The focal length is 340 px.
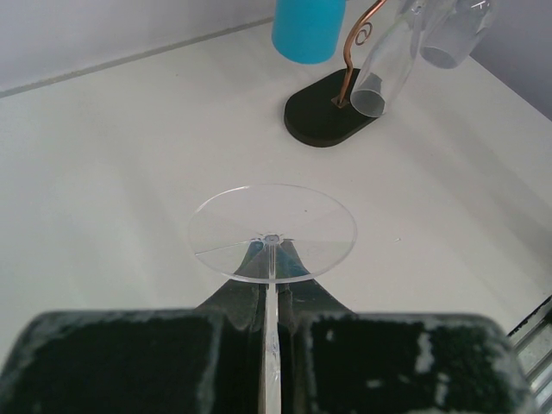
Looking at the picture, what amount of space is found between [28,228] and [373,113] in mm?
477

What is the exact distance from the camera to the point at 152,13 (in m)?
0.603

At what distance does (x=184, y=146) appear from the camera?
1.744 ft

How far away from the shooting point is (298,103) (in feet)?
1.904

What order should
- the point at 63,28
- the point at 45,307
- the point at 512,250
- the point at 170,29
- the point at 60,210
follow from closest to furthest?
the point at 45,307
the point at 60,210
the point at 512,250
the point at 63,28
the point at 170,29

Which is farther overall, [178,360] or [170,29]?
[170,29]

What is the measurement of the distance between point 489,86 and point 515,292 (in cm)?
43.7

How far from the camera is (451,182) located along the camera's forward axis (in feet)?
1.792

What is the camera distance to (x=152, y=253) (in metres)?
0.441

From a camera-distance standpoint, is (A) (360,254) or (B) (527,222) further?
(B) (527,222)

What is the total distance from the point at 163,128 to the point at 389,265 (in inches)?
16.04

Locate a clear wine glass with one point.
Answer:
(272, 233)

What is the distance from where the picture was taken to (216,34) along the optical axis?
2.251 feet

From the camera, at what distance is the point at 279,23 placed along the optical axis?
377 millimetres

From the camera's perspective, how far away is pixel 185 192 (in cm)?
49.0

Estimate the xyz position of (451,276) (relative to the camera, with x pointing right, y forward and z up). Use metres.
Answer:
(0.241, 0.465, -0.096)

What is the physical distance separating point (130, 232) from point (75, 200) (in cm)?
9.7

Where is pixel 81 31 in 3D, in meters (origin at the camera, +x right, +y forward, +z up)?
(-0.334, 0.562, 0.299)
